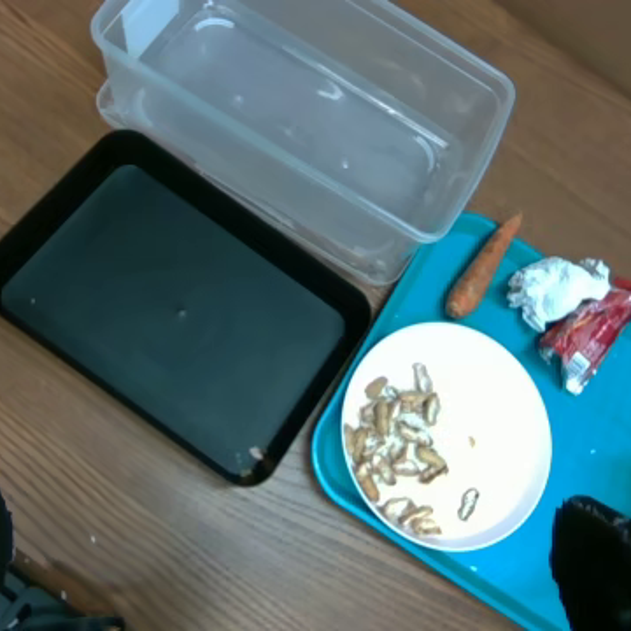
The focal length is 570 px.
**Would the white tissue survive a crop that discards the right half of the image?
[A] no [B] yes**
A

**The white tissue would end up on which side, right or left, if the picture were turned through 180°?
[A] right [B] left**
B

